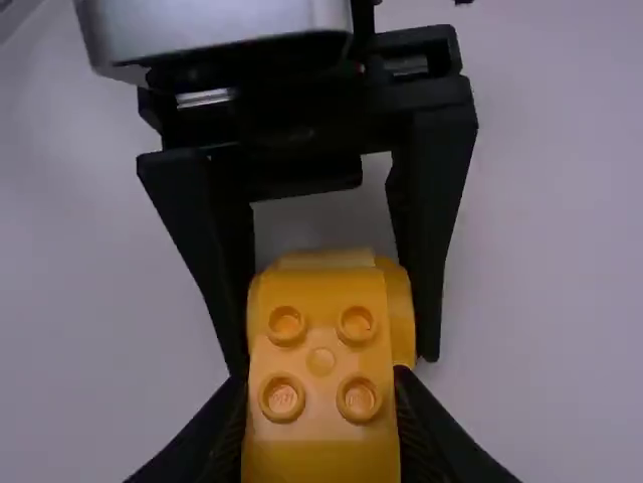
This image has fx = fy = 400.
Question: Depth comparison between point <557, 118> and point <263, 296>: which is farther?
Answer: Point <557, 118>

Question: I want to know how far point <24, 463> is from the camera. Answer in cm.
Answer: 13.8 cm

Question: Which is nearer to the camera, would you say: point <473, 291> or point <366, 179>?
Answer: Point <473, 291>

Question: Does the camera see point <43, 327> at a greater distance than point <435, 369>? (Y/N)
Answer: Y

